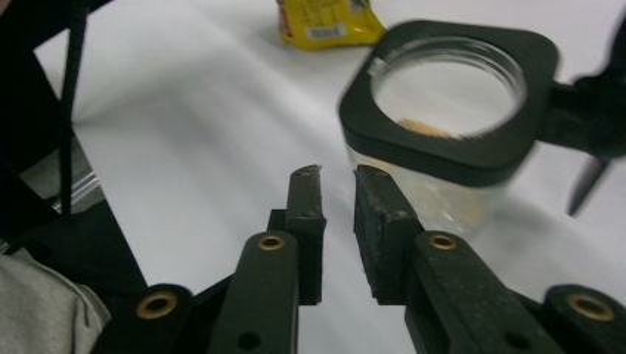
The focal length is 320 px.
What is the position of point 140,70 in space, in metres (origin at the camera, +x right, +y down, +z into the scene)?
(-0.181, -0.113, 0.337)

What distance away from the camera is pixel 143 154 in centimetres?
27.1

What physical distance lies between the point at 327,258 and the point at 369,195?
0.11 m

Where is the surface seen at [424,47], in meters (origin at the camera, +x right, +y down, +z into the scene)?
(0.051, -0.059, 0.145)

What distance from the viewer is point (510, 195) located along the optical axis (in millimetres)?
180

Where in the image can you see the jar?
[445, 133]

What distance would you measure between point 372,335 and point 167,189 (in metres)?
0.18

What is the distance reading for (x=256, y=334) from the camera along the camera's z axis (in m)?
0.05

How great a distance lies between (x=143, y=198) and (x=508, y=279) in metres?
0.25

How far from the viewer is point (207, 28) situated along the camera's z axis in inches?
13.60

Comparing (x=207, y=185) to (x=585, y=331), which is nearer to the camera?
(x=585, y=331)

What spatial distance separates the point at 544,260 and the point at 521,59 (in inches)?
3.92

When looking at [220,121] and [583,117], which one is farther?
[220,121]

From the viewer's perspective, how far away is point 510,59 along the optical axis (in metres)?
0.13

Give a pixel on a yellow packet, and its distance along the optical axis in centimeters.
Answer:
(329, 22), 25.2 centimeters

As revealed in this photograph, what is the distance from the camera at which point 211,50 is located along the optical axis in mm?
323

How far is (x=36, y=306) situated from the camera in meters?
0.22

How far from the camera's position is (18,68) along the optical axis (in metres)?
0.91
